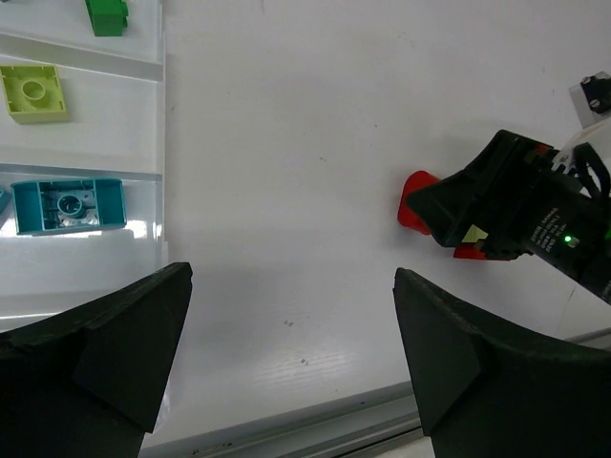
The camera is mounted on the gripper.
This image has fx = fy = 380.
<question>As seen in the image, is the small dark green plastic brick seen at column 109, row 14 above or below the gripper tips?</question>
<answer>above</answer>
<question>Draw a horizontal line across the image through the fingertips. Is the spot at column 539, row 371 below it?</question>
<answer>yes</answer>
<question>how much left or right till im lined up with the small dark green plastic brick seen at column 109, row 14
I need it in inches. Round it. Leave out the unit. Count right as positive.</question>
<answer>-5</answer>
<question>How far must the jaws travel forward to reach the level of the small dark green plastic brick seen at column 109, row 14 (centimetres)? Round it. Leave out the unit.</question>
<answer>19</answer>
